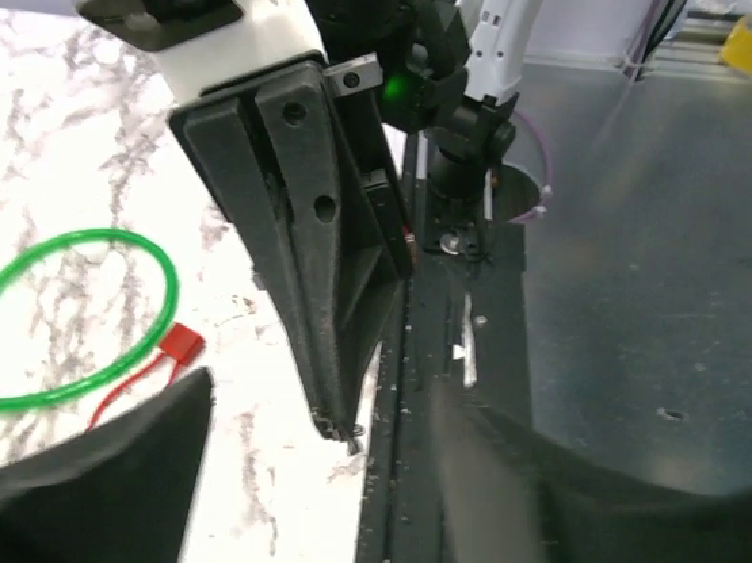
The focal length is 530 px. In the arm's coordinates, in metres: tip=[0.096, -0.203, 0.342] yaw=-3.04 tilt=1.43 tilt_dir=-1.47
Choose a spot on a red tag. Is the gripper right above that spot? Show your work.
Red tag: pixel (180, 344)
Where the gripper would land: (330, 558)
Gap right in the image ~ -0.144 m
Gap up in the image ~ 0.184 m
Image right, in the arm's axes = (cos(yaw), sin(yaw)) = (cos(-3.04), sin(-3.04)) = (-0.995, -0.101)
Image up, in the arm's axes = (-sin(yaw), cos(yaw)) = (0.101, -0.995)
Move = gap right * image right + gap up * image up = -0.144 * (-0.995, -0.101) + 0.184 * (0.101, -0.995) = (0.162, -0.169) m
Target = tip + move = (0.096, -0.203) + (0.162, -0.169) = (0.258, -0.372) m
Length of the move = sqrt(0.162**2 + (-0.169)**2) = 0.234 m
Lined up (within 0.02 m)? 0.234 >= 0.02, so no
